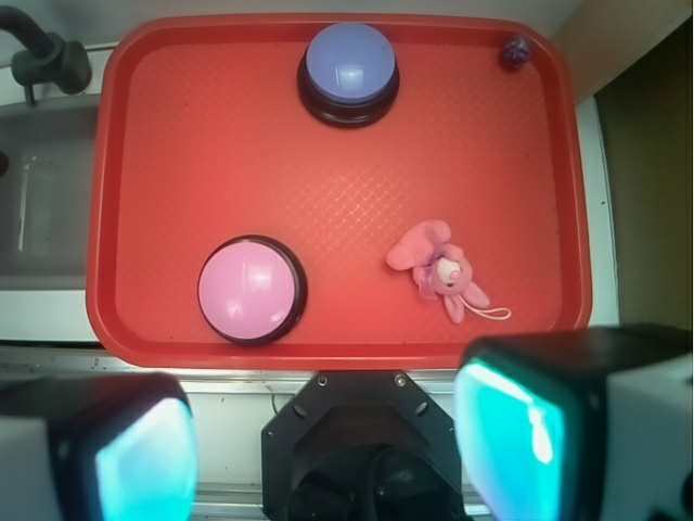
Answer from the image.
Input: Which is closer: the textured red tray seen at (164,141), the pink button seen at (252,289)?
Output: the pink button
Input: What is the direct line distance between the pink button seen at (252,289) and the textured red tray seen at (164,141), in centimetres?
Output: 15.8 cm
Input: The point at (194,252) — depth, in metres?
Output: 0.294 m
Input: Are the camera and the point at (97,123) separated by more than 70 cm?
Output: no
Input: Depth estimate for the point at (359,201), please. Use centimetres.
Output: 30.0 cm
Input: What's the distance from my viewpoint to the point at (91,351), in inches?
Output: 11.3 in
